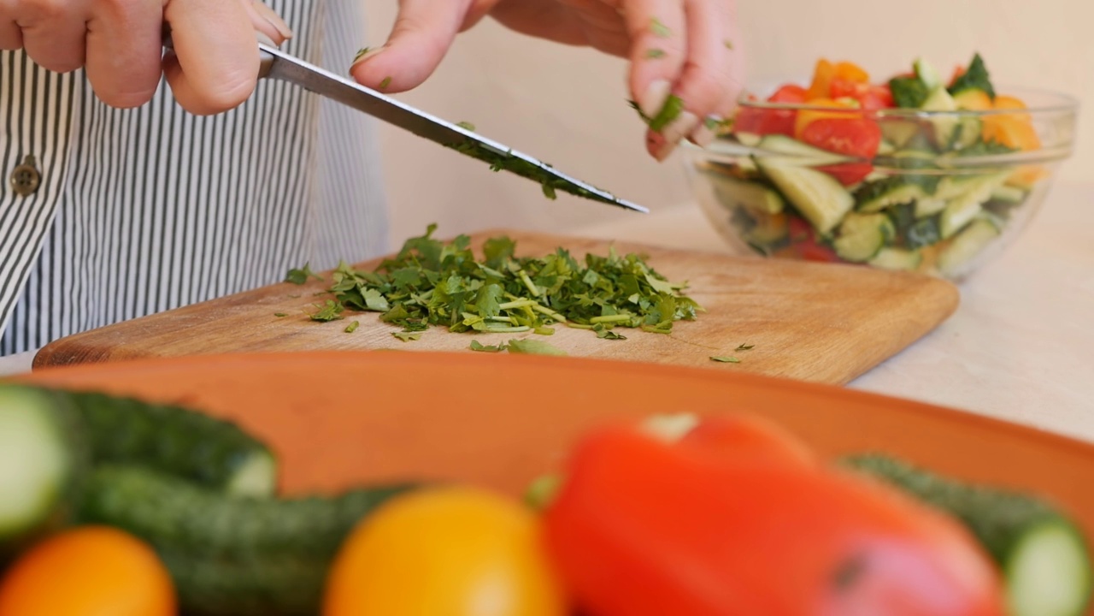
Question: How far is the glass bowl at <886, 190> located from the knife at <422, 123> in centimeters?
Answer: Close to 25.0 centimeters.

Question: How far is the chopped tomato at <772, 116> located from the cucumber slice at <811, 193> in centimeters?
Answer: Close to 4.7 centimeters.

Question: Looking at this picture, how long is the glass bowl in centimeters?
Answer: Roughly 19.3 centimeters.

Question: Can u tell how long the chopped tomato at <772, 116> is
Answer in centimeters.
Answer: Estimated 3.9 centimeters.

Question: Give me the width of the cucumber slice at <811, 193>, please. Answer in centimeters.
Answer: 2.3 centimeters wide.

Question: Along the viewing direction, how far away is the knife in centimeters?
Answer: Roughly 74.0 centimeters from the viewpoint.

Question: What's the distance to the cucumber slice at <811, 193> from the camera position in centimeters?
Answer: Somewhere near 85.2 centimeters.

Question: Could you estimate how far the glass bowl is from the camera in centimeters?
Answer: Approximately 84.5 centimeters.

